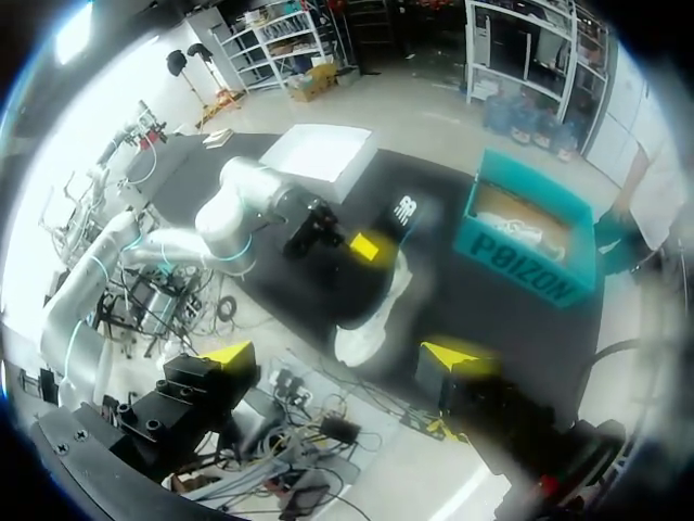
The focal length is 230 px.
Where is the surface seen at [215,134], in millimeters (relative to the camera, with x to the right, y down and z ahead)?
(-852, -879, 1210)

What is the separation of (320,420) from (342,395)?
188mm

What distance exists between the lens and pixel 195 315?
1.603 m

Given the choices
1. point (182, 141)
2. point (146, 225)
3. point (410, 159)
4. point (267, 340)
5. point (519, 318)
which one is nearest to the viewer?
point (519, 318)

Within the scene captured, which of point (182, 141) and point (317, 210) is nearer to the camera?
point (317, 210)

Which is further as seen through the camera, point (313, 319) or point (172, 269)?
point (172, 269)

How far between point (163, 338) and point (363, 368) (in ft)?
6.794

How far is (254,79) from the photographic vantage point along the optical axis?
361.4cm

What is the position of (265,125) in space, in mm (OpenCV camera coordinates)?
(-1074, -1966, 2722)

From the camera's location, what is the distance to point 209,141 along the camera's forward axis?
1184mm

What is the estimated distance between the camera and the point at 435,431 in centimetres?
93.1

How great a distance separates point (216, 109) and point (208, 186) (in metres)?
4.241

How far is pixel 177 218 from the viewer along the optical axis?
98.4 cm

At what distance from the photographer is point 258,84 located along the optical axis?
352.6 centimetres

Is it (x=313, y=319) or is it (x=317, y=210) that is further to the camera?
(x=313, y=319)

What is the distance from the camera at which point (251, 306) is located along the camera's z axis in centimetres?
153.7

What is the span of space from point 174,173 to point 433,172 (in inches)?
66.85

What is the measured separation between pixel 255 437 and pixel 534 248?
138.2cm

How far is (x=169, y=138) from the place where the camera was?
1865 mm

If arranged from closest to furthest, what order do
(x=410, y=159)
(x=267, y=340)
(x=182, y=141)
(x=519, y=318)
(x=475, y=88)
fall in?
(x=519, y=318) → (x=410, y=159) → (x=267, y=340) → (x=182, y=141) → (x=475, y=88)

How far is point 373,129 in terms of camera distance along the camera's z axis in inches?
81.64

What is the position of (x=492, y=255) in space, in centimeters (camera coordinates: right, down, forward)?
(37.5, -1.9, 47.4)

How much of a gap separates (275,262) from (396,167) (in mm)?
516
